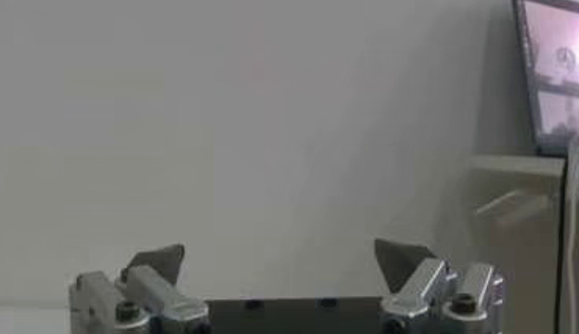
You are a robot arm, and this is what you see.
Prompt: So is the point at (266, 83) further from the camera than 200 cm, would you say?
A: Yes
B: No
Response: B

Prompt: Would you say the point at (104, 134) is behind the point at (487, 253), depth-wise, from the camera's view?
A: No
B: Yes
Response: A

Prompt: The point at (21, 41) and the point at (401, 19): which one is nearer to the camera?
A: the point at (401, 19)
B: the point at (21, 41)
Response: B

Prompt: Range to the point at (215, 148)?
A: 99 cm
B: 245 cm
C: 63 cm
D: 156 cm
Response: C

